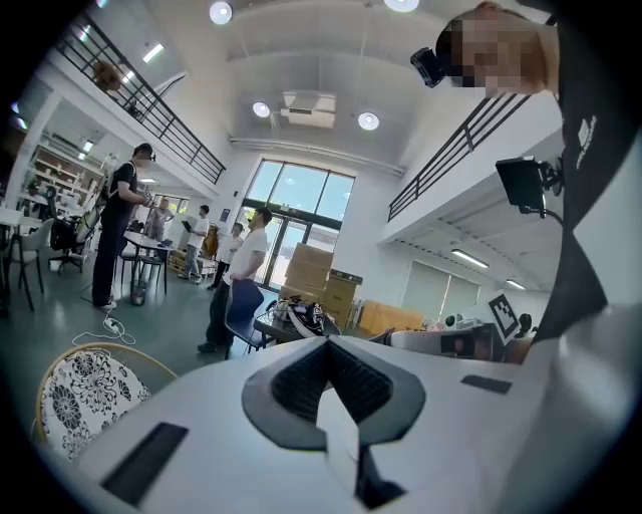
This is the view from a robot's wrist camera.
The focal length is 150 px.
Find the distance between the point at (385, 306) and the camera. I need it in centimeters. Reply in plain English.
The camera is separated from the point at (385, 306) by 388.6 centimeters.
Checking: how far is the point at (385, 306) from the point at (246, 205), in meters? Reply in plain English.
Measured point to point, the point at (385, 306) and the point at (246, 205) are 5.342 meters apart.
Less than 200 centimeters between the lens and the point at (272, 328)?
yep
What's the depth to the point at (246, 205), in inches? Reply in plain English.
Along the camera's viewing axis, the point at (246, 205) is 180.9 inches out.
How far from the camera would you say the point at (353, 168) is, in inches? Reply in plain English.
The point at (353, 168) has a depth from the camera of 172.7 inches.
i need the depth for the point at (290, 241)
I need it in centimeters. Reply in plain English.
Looking through the camera, the point at (290, 241) is about 455.4 centimeters away.
